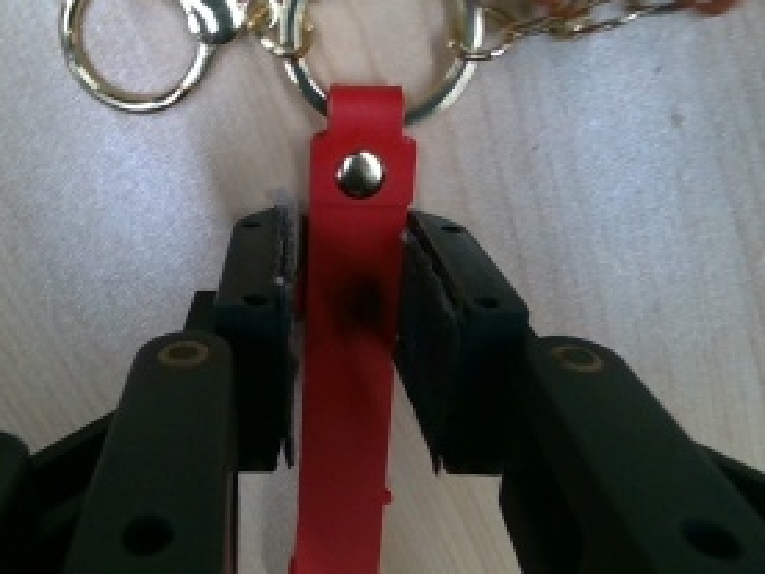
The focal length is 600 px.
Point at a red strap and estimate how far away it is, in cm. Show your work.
Pixel: (356, 225)
Endpoints: (305, 328), (394, 332)
Apparent size = sqrt((394 - 305)^2 + (332 - 328)^2) = 89 px
Actual size: about 1.4 cm
Depth = focal length * actual size / apparent size = 600 * 1.4 / 89 = 9.4 cm
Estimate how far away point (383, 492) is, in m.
0.101
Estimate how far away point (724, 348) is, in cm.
11.6
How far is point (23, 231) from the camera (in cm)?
10.8
